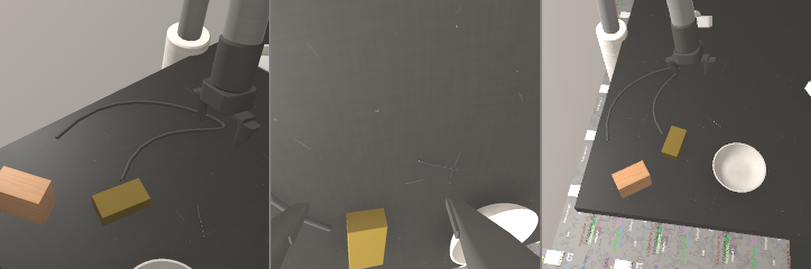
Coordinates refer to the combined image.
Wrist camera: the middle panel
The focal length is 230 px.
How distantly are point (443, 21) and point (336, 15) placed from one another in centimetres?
6.7

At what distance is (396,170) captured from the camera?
21.2cm

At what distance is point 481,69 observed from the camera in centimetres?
17.4

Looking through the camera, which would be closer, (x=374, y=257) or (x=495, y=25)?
(x=495, y=25)

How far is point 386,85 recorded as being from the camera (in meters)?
0.160

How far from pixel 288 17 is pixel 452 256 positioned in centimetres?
29.5

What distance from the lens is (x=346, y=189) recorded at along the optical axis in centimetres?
20.8

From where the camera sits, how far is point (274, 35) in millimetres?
125

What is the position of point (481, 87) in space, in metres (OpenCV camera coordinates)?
(0.061, -0.038, 0.183)

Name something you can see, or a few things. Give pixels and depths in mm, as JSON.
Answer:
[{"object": "block", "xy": [366, 238], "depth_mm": 221}]

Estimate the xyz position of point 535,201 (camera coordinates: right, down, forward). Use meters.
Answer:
(0.180, 0.093, 0.318)

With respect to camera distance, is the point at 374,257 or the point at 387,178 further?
the point at 374,257

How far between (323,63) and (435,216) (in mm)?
215

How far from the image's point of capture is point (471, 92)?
18.3 centimetres

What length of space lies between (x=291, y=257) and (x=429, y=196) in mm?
167

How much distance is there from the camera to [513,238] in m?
0.078

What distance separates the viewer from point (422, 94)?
0.565 feet
